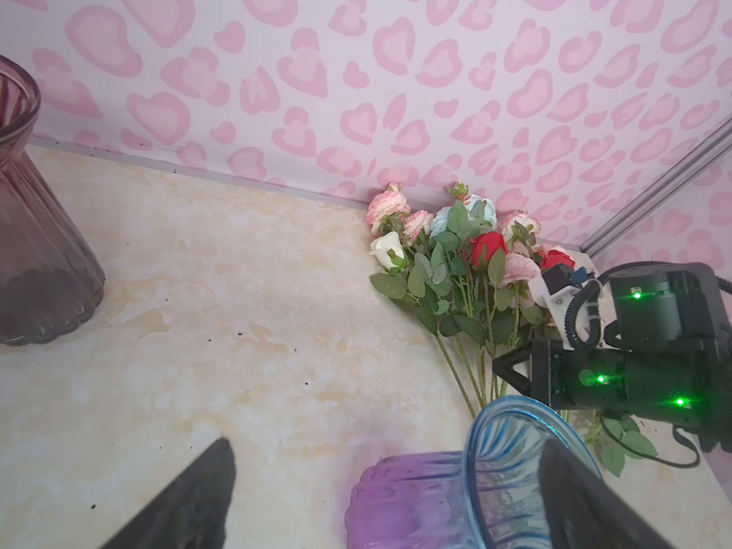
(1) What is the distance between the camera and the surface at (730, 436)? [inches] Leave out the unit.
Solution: 9.3
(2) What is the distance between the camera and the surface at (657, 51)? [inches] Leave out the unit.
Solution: 19.0
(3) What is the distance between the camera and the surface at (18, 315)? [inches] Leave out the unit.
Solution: 12.2
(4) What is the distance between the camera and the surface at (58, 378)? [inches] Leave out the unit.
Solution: 13.1
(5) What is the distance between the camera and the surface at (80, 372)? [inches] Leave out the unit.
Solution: 13.4
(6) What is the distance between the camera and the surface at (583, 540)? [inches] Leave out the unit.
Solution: 3.0
